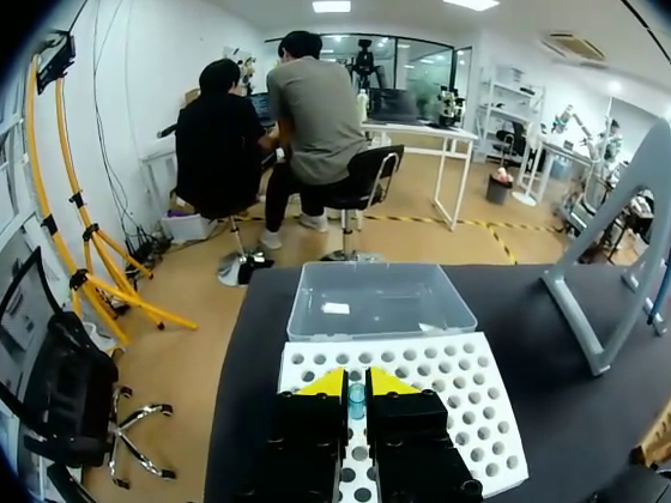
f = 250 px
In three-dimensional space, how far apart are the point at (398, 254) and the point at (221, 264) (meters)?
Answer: 1.1
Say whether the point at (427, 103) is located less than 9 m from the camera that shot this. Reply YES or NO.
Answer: YES.
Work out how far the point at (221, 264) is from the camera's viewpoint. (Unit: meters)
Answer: 1.5
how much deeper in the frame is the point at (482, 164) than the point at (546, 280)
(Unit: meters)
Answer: 3.1
